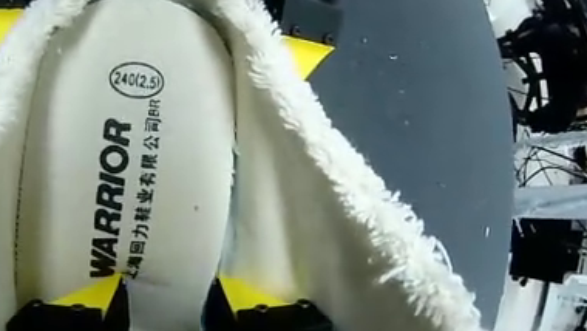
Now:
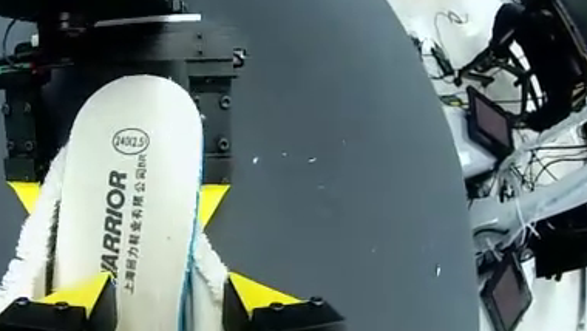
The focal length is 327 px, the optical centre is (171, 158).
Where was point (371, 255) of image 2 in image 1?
[438, 196]
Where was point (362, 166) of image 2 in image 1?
[438, 87]
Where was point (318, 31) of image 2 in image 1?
out of view
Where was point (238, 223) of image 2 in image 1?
hidden
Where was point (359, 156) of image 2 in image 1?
[436, 75]
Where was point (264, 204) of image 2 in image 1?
[341, 99]
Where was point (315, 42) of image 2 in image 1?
out of view
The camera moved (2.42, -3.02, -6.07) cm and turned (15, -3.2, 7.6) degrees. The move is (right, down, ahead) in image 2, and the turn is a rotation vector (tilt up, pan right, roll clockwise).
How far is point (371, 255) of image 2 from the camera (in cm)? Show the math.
In image 1: (438, 196)
Lens distortion: too large to triangulate
Depth by eye ≈ 17.7 cm
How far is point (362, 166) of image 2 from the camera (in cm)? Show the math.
In image 1: (438, 87)
Lens distortion: too large to triangulate
Depth by eye ≈ 19.7 cm
